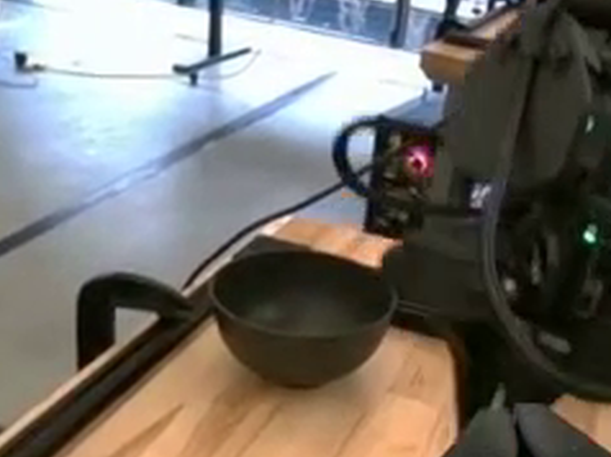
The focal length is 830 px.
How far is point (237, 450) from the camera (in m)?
0.601
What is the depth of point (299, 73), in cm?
498.3
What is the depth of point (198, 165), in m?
3.454
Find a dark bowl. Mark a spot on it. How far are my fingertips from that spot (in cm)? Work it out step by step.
Where the fingertips would meet: pixel (508, 443), depth: about 11.0 cm
Dark bowl: pixel (301, 301), depth: about 73.4 cm
Ahead = object depth - fingertip depth = 73.4 - 11.0 = 62.4 cm
Right of the fingertips: about -12.4 cm
Down from the fingertips: about -1.6 cm
Total distance = sqrt(ahead^2 + right^2 + down^2) = sqrt(62.4^2 + (-12.4)^2 + (-1.6)^2) = 63.6 cm
